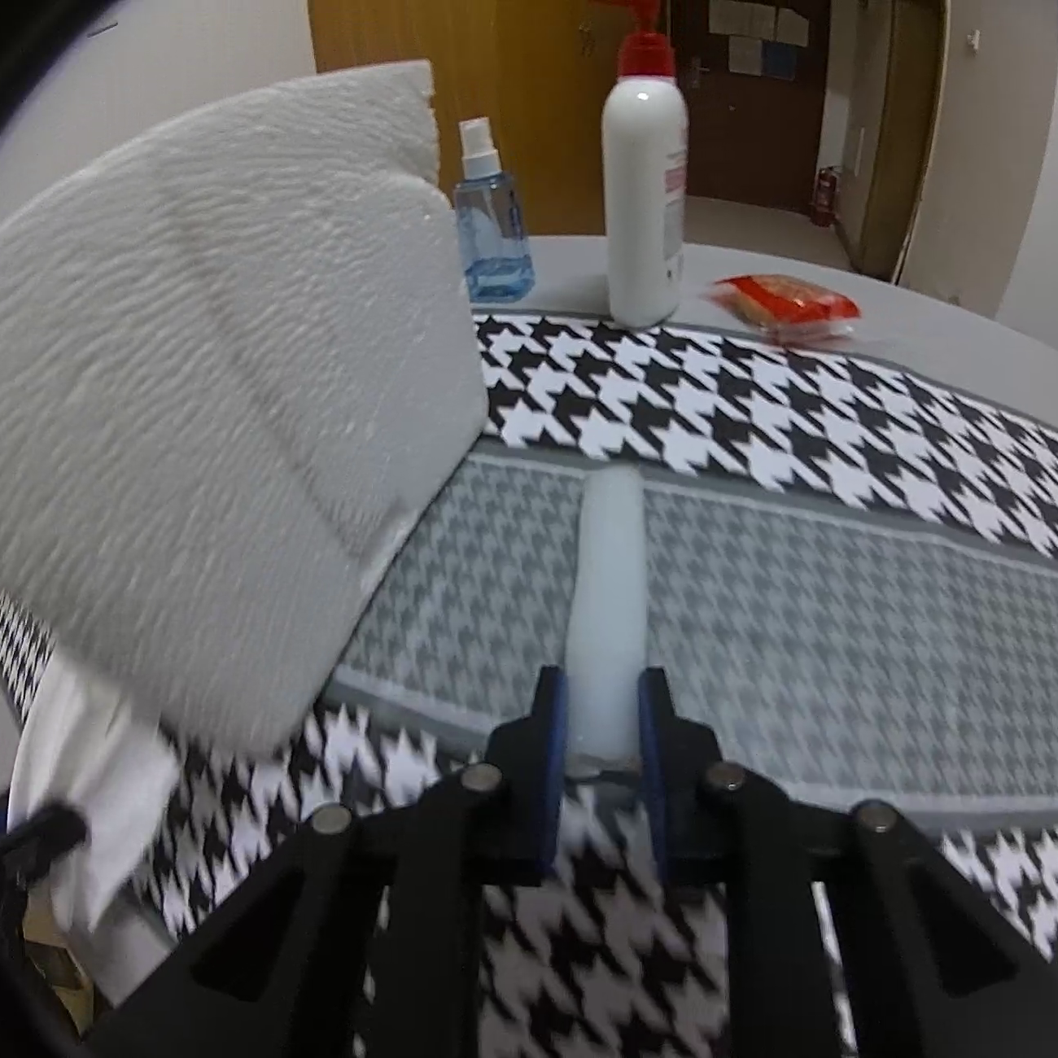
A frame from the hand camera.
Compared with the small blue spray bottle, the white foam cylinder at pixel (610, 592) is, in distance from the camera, closer.
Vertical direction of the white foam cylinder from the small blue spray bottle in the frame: down
